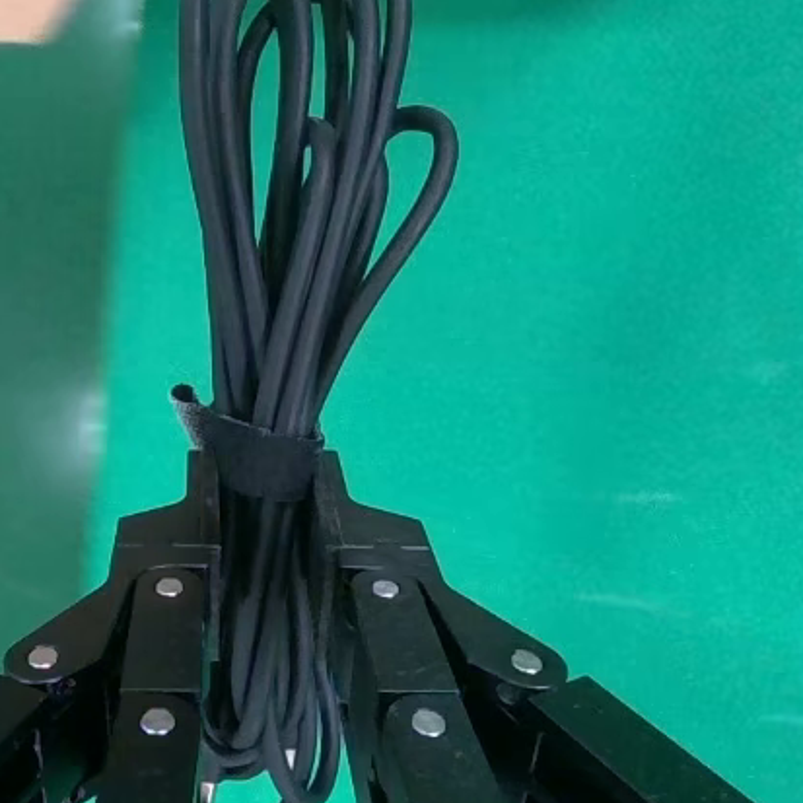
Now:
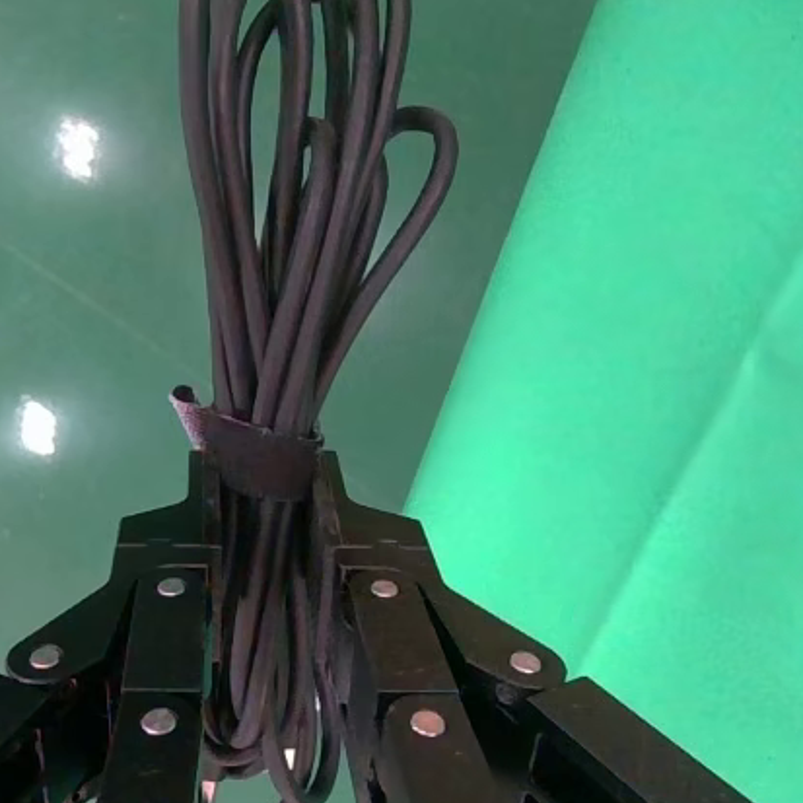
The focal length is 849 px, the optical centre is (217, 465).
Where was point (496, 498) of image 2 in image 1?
hidden
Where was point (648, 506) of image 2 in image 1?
hidden
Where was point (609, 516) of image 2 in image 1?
hidden
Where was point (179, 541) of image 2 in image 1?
on the gripper
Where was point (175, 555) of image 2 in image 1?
on the gripper
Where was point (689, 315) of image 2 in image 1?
hidden
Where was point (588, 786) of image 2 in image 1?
on the gripper
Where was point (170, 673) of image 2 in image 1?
on the gripper
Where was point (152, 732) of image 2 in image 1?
on the gripper
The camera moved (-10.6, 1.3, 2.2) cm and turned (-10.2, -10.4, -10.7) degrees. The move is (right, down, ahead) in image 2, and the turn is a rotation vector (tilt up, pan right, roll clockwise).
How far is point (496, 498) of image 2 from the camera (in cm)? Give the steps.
Same point in image 1: hidden, so can't triangulate
Estimated depth ≈ 42.6 cm
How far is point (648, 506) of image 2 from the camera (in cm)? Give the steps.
Same point in image 1: hidden, so can't triangulate
Estimated depth ≈ 37.6 cm
